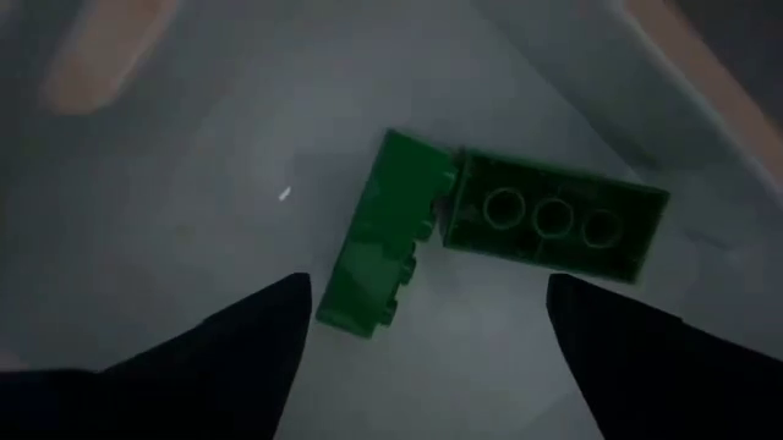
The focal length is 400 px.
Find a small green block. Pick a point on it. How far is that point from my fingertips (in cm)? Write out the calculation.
Where the fingertips would meet: at (434, 289), depth: about 10.9 cm
Small green block: at (414, 170), depth: about 11.2 cm
Forward = object depth - fingertip depth = 11.2 - 10.9 = 0.3 cm
Right of the fingertips: about -0.5 cm
Down from the fingertips: about -3.3 cm
Total distance = sqrt(forward^2 + right^2 + down^2) = sqrt(0.3^2 + (-0.5)^2 + (-3.3)^2) = 3.4 cm
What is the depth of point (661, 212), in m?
0.121
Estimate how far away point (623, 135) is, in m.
0.121
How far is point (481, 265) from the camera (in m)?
0.154
